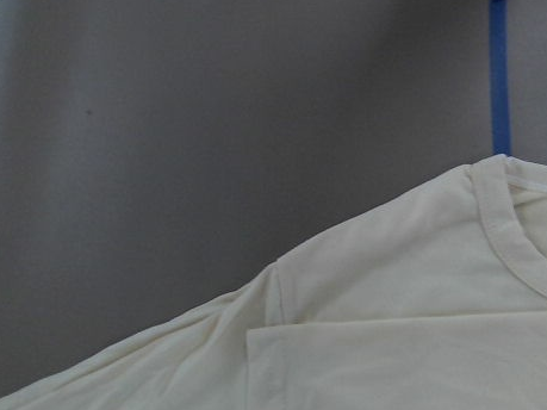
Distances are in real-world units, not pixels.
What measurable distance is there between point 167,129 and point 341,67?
0.124 m

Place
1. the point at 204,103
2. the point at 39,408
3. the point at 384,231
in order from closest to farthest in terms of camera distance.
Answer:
the point at 384,231 < the point at 39,408 < the point at 204,103

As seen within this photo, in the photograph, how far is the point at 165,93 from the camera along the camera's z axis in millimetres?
392

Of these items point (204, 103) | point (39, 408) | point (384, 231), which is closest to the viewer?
point (384, 231)

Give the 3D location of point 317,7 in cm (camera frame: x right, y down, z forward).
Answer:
(3.0, -13.4, 38.0)

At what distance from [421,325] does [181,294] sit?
0.144 m

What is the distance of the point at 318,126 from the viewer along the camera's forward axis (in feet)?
1.144

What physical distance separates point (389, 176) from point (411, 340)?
97mm

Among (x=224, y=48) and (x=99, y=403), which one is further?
(x=224, y=48)

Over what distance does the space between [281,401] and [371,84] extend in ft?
0.653

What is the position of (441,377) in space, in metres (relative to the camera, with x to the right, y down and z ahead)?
(0.087, 0.089, 0.277)

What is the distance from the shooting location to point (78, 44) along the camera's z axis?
431 mm

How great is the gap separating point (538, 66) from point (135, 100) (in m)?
0.265

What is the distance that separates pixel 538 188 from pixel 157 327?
23.4 cm

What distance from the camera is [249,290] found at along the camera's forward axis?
12.73 inches

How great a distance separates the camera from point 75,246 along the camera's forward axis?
1.216ft

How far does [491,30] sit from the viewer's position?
33.6 cm

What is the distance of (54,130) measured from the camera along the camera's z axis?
40.9 cm

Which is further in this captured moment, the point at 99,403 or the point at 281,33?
the point at 281,33

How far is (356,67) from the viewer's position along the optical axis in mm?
355

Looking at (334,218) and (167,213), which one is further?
(167,213)

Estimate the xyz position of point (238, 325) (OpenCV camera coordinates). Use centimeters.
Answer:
(-2.0, 7.0, 31.9)

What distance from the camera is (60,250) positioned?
37.3cm
